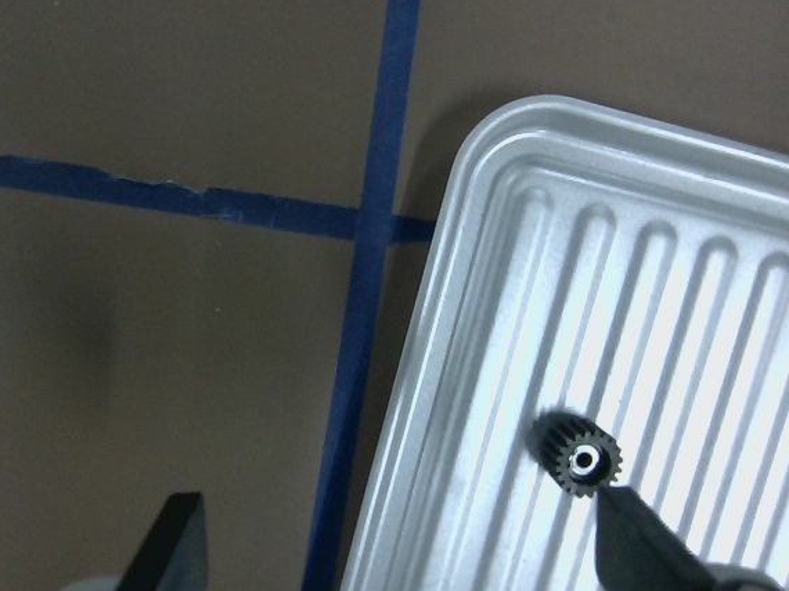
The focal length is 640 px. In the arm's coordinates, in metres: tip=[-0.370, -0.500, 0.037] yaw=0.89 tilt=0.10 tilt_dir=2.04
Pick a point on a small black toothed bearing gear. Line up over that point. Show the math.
Small black toothed bearing gear: pixel (577, 453)
Where the gripper would land: (382, 457)
Offset right in the picture ≈ 0.059 m
Offset up in the picture ≈ 0.002 m
Picture right, in the arm's axes = (cos(yaw), sin(yaw)) = (cos(0.89), sin(0.89)) = (0.629, 0.777)
Picture up, in the arm's axes = (-sin(yaw), cos(yaw)) = (-0.777, 0.629)
Move = offset right × picture right + offset up × picture up = 0.059 × (0.629, 0.777) + 0.002 × (-0.777, 0.629) = (0.036, 0.047) m
Goal = tip + move = (-0.370, -0.500) + (0.036, 0.047) = (-0.334, -0.453) m
Length of the move = √(0.036² + 0.047²) = 0.059 m
Lined up to begin with (within 0.02 m)? 0.059 ≥ 0.02, so no
